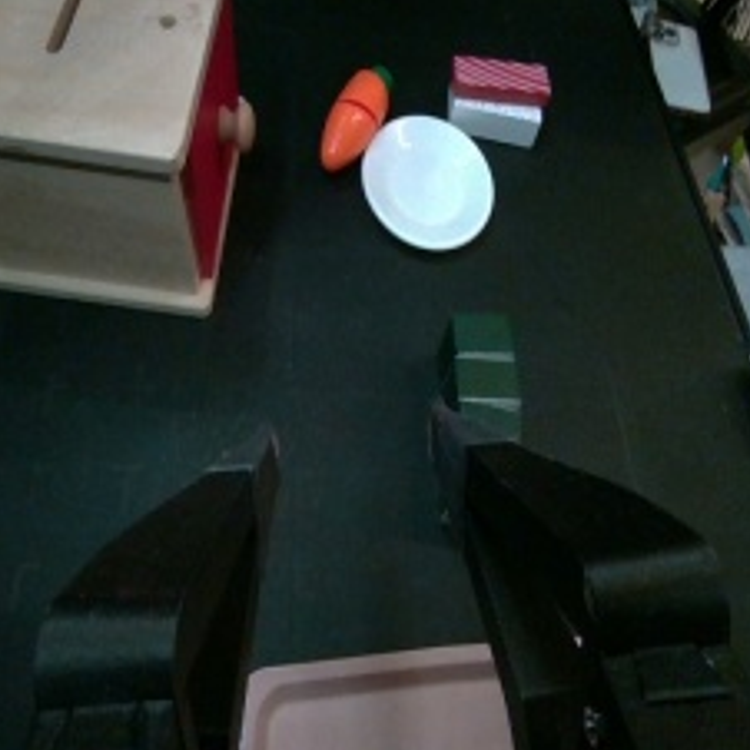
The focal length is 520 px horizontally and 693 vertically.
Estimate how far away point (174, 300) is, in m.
0.343
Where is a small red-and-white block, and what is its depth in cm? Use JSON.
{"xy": [502, 94], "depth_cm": 43.8}
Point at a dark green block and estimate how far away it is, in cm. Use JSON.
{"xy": [482, 370], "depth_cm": 30.5}
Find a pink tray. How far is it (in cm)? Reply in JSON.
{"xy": [383, 721], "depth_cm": 26.3}
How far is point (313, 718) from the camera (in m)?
0.262
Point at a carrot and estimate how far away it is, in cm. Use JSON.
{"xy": [356, 117], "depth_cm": 41.4}
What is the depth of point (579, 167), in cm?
44.2
